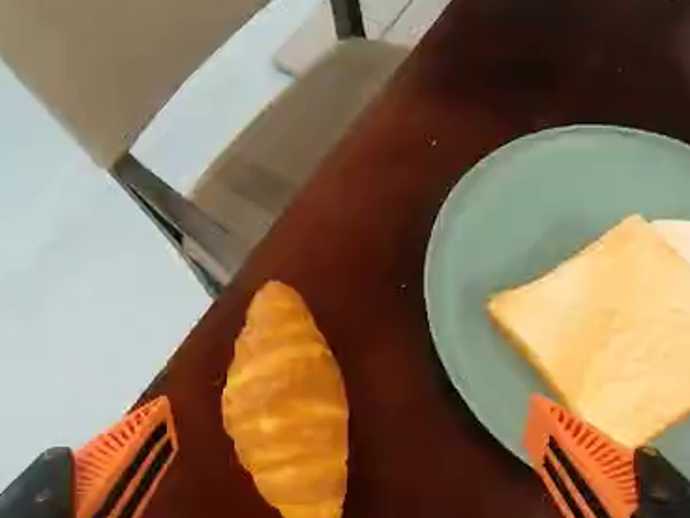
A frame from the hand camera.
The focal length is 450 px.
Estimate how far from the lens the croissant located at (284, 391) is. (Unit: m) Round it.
around 0.23 m

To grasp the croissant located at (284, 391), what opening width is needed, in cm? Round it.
around 7 cm

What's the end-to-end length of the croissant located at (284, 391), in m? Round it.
around 0.13 m

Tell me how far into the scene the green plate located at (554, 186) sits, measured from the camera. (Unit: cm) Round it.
around 32 cm

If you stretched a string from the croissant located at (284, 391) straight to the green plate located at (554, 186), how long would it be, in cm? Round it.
around 24 cm

